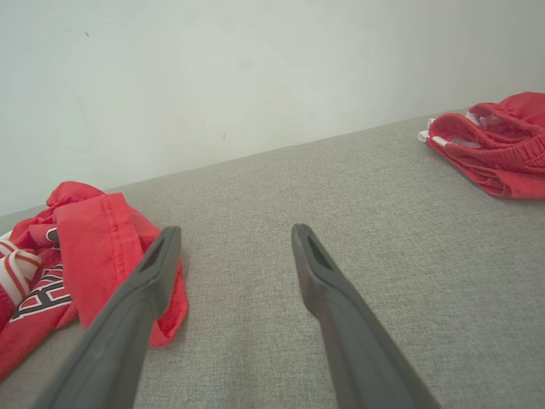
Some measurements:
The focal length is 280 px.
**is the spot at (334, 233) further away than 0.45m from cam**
Nope

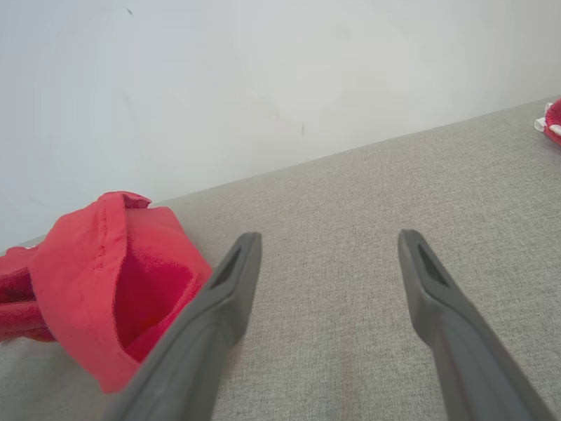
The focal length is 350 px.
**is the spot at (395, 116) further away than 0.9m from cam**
Nope

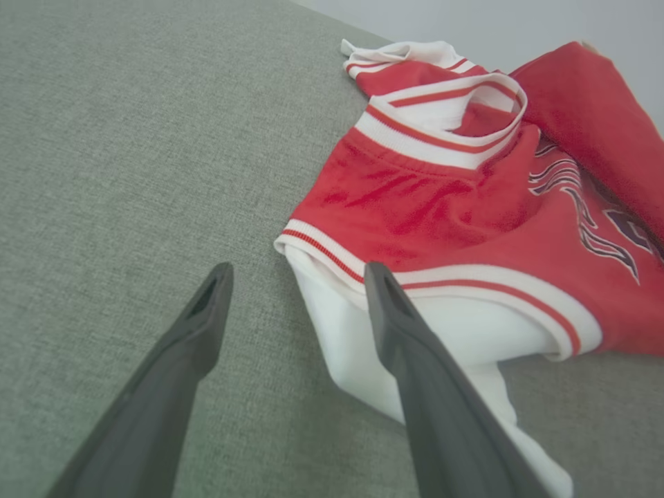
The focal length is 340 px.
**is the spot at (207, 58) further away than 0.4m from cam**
Nope

